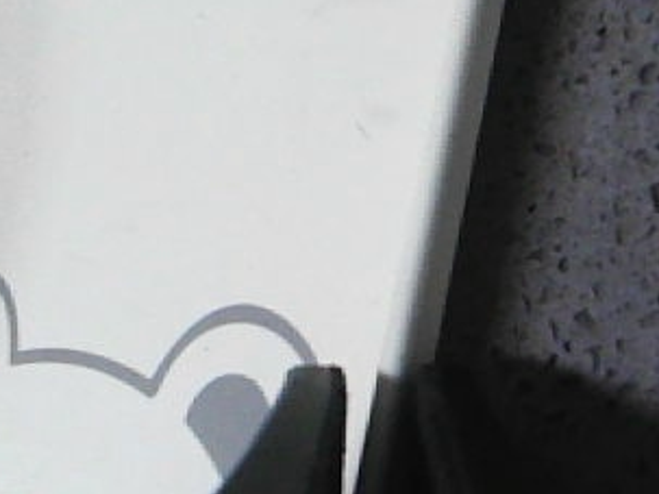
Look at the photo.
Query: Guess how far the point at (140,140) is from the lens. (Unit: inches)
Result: 6.9 inches.
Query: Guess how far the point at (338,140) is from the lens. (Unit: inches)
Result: 4.3 inches.
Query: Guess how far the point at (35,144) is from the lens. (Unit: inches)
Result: 7.6 inches.
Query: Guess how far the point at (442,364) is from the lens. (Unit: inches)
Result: 3.5 inches.
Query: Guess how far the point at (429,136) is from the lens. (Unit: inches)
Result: 4.1 inches.
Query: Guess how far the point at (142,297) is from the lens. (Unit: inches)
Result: 6.4 inches.
